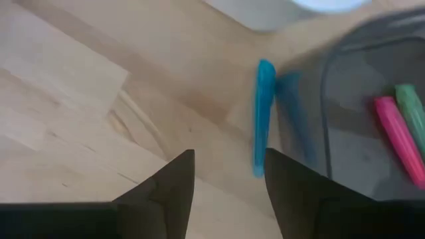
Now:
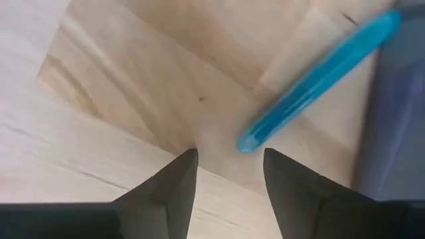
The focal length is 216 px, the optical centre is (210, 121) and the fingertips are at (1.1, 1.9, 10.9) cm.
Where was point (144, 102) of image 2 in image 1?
[158, 133]
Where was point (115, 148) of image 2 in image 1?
[140, 159]
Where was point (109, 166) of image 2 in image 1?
[135, 171]
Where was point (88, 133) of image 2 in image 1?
[126, 150]
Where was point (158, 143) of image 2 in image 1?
[164, 158]
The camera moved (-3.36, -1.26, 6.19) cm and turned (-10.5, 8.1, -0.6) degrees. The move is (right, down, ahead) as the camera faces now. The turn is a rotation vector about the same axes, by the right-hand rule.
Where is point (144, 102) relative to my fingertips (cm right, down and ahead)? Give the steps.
Match in image 1: (158, 133)
Lens distortion: small
Without the rotation = (158, 133) rotated by (10.5, -8.1, 0.6) degrees = (124, 92)
Shift in x = 124 − 144 = -20 px
Pixels from centre = 124 − 210 = -86 px
Depth = (focal length × move right − pixels from centre × move ahead) / shift = (216 × (-3.36) − (-86) × 6.19) / (-20) = (-725.76 − (-532.34)) / (-20) = -193.42 / (-20) = 9.7 cm
Right of the camera = (x − centre x) × depth / focal length = (144 − 210) × 9.7 / 216 = -3.0 cm
Down from the camera = (y − centre y) × depth / focal length = (102 − 121) × 9.7 / 216 = -0.9 cm
From the fingertips = (right, down, depth) − fingertips = (-3.0, -0.9, 9.7) − (1.1, 1.9, 10.9) = (-4.1, -2.8, -1.2) cm
Between the fingers? no
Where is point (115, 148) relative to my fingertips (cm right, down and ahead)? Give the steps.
Match in image 1: (140, 159)
Lens distortion: small
Without the rotation = (140, 159) rotated by (10.5, -8.1, 0.6) degrees = (106, 119)
Shift in y = 119 − 148 = -29 px
Pixels from centre = 119 − 121 = -2 px
Depth = (focal length × move down − pixels from centre × move ahead) / shift = (216 × (-1.26) − (-2) × 6.19) / (-29) = (-272.16 − (-12.38)) / (-29) = -259.78 / (-29) = 9.0 cm
Right of the camera = (x − centre x) × depth / focal length = (115 − 210) × 9.0 / 216 = -4.0 cm
Down from the camera = (y − centre y) × depth / focal length = (148 − 121) × 9.0 / 216 = 1.1 cm
From the fingertips = (right, down, depth) − fingertips = (-4.0, 1.1, 9.0) − (1.1, 1.9, 10.9) = (-5.1, -0.8, -1.9) cm
Between the fingers? no
